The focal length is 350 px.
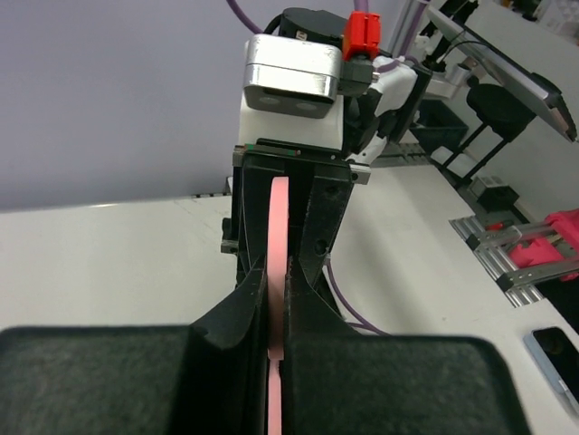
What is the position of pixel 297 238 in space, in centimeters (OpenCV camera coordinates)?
(0.1, 1.1, 21.5)

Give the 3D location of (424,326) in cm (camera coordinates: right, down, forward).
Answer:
(24.3, 19.9, 65.8)

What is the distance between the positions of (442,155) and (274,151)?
286.3 centimetres

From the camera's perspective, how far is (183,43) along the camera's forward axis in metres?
0.58

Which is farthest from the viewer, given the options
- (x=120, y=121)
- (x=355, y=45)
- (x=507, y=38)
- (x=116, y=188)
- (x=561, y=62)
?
(x=507, y=38)

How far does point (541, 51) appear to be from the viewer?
2396 millimetres

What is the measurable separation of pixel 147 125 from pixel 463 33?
0.66 meters

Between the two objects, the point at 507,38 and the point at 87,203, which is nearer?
the point at 87,203

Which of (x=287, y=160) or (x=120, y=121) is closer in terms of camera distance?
(x=287, y=160)

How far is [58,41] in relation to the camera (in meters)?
0.52

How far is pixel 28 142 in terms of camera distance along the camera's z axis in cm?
60.8

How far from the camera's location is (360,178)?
0.21 metres

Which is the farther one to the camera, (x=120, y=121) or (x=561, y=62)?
(x=561, y=62)

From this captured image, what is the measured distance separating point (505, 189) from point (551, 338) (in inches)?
88.30

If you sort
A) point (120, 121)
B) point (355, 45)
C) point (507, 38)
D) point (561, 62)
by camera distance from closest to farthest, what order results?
point (355, 45) → point (120, 121) → point (561, 62) → point (507, 38)

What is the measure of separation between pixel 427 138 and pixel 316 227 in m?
2.76

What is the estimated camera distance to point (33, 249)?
0.60m

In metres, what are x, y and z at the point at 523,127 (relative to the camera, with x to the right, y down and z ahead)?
(1.145, -0.466, 1.751)

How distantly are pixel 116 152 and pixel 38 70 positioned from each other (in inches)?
7.07

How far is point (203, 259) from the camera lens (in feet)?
2.16

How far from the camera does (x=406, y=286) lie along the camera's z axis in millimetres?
714

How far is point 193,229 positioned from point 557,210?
261.6 cm

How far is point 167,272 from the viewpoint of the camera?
2.051 ft
